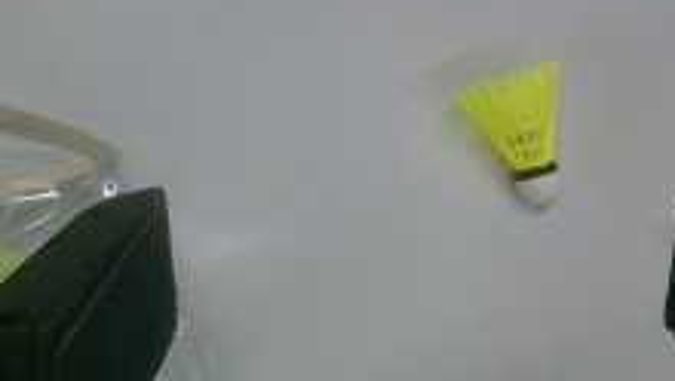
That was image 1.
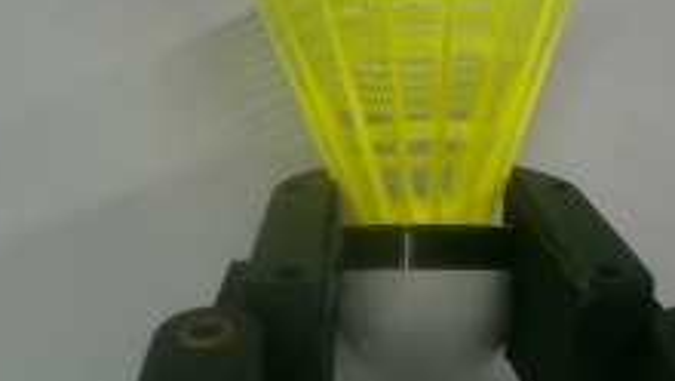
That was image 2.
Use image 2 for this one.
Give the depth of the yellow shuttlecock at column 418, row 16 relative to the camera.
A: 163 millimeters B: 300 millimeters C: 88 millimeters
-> C
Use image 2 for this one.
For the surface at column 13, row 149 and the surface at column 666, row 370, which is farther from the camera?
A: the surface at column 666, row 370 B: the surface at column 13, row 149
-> B
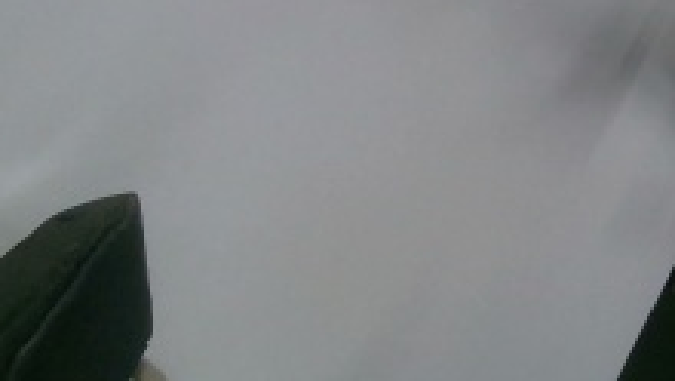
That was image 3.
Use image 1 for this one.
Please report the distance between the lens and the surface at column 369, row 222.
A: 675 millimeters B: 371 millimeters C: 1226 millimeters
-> B
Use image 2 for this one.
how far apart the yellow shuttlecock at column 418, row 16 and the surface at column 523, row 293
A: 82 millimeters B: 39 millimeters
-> B
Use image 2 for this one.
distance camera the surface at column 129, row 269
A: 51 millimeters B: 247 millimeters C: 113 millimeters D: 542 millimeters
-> C
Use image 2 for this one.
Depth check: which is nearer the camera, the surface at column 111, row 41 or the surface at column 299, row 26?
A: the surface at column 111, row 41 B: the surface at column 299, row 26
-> B
